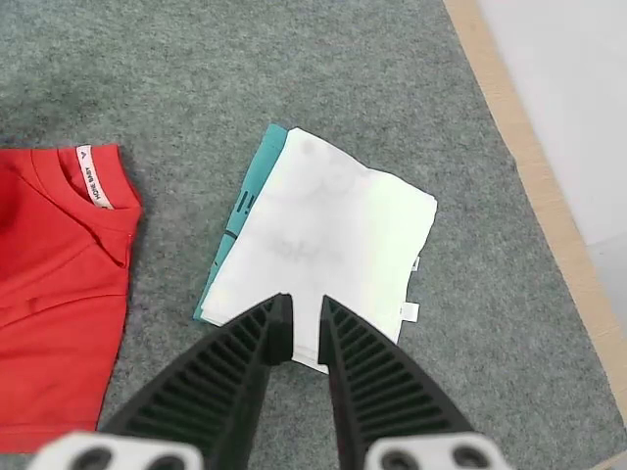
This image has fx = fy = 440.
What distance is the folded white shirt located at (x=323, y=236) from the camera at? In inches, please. Estimated at 13.3 in.
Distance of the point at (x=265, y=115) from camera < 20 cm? No
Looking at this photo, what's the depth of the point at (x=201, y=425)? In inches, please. Roughly 3.2 in from the viewpoint.
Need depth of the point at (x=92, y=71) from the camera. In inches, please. Roughly 14.3 in.
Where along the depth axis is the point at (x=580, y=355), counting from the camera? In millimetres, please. Somewhere near 423 mm.
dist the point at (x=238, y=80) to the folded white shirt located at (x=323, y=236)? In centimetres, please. I'd say 17.5 cm.
